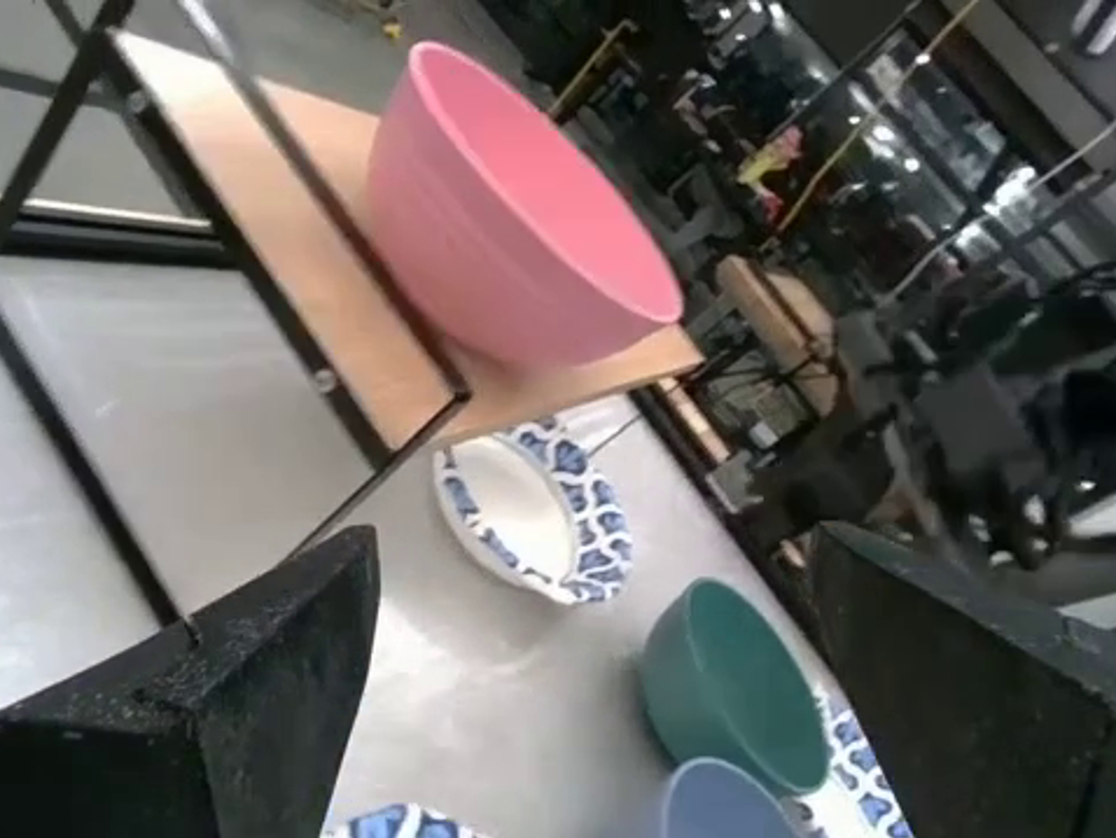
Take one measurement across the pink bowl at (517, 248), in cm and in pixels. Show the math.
Actual size ≈ 12.1 cm
Edge pixels: (385, 111), (617, 351)
Size in the image = √((617 − 385)² + (351 − 111)²) = 334 px
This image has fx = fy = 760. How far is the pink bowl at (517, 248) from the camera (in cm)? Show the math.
Distance = focal length × actual size / size in the image = 760 × 12.1 / 334 = 27.5 cm
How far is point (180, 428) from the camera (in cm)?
37.7
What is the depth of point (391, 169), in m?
0.265
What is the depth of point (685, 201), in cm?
364.5
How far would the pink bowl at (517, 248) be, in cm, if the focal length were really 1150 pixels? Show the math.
Distance = focal length × actual size / size in the image = 1150 × 12.1 / 334 = 41.7 cm
